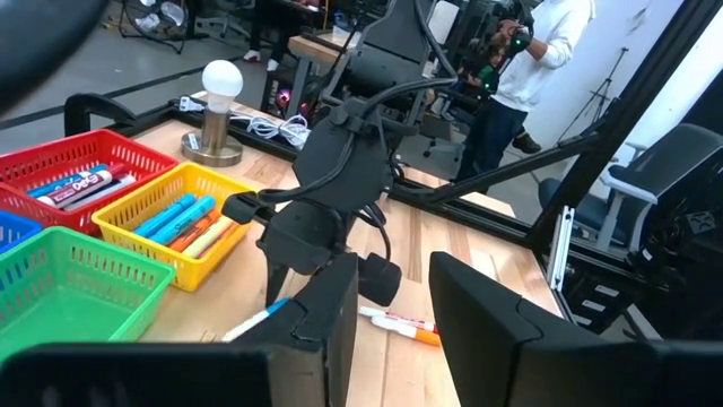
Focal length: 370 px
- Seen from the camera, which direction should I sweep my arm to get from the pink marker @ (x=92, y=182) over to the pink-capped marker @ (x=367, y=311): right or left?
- Right
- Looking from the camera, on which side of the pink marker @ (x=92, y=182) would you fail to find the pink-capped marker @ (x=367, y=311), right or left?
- Left
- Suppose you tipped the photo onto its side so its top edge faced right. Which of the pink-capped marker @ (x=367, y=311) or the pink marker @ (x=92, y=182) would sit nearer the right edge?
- The pink marker
